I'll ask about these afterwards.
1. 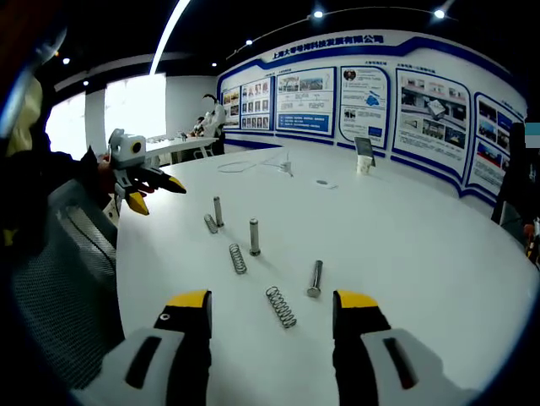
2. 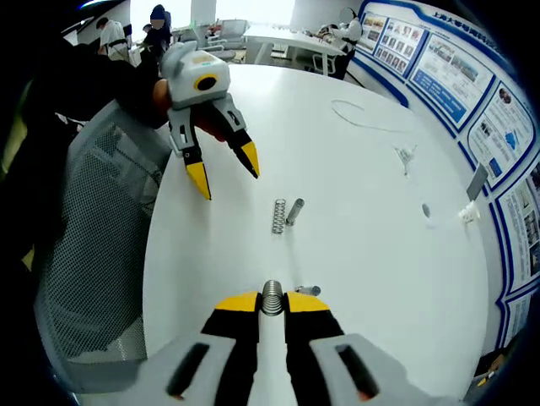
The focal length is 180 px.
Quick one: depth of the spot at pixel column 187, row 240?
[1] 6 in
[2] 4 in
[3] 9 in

[3] 9 in

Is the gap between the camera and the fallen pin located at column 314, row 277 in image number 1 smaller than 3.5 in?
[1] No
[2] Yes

[1] No

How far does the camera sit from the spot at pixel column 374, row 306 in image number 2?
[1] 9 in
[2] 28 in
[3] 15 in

[1] 9 in

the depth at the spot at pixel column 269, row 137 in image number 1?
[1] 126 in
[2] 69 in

[1] 126 in

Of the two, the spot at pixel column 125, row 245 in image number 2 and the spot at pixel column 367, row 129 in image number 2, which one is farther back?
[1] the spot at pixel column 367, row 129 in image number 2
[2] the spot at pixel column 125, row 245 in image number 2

[1] the spot at pixel column 367, row 129 in image number 2

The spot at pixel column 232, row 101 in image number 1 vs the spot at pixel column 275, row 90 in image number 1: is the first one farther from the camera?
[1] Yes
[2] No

[1] Yes

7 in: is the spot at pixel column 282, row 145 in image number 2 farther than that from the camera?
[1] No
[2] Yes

[2] Yes

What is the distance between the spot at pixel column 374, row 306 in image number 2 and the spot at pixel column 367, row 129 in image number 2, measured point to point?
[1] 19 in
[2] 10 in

[1] 19 in

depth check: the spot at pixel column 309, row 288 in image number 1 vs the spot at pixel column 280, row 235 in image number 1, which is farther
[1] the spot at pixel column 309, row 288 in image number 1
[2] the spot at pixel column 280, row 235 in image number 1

[2] the spot at pixel column 280, row 235 in image number 1

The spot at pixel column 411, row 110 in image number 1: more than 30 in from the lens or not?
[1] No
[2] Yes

[2] Yes

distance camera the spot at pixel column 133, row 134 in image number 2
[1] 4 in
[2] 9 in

[2] 9 in

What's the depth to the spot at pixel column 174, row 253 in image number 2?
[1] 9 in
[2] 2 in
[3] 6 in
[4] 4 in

[1] 9 in

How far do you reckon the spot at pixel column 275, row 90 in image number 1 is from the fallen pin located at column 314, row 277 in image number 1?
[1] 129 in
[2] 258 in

[1] 129 in

